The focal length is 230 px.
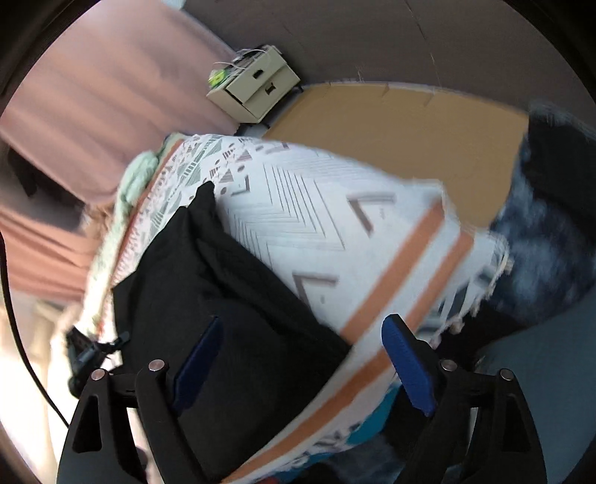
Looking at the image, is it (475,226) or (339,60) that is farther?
(339,60)

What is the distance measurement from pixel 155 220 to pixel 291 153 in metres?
0.492

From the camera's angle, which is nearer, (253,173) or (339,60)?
(253,173)

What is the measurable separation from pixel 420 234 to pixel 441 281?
3.9 cm

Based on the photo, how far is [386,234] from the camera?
171 millimetres

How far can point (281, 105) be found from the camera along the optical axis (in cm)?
124.4

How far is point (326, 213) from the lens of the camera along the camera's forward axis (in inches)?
8.12

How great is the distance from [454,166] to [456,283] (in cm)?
59.8

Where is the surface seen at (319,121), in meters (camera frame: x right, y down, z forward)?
(0.086, -0.655, 0.992)

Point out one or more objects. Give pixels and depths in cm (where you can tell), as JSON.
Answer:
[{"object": "bedspread", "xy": [335, 231], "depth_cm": 19.4}, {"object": "flat cardboard sheet", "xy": [410, 138], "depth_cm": 67.2}, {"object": "dark fluffy rug", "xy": [548, 223]}, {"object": "pink curtain", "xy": [93, 93]}]

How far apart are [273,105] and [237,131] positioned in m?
0.415

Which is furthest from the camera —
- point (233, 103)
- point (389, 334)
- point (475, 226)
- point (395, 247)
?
point (233, 103)

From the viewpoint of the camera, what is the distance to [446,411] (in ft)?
0.160

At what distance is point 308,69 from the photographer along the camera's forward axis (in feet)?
3.463

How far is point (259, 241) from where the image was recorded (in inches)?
9.67

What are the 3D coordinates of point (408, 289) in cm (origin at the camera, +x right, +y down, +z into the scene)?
(7.7, 2.4, 15.5)

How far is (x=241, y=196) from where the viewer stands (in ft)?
0.989

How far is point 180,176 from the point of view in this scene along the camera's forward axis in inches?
21.40
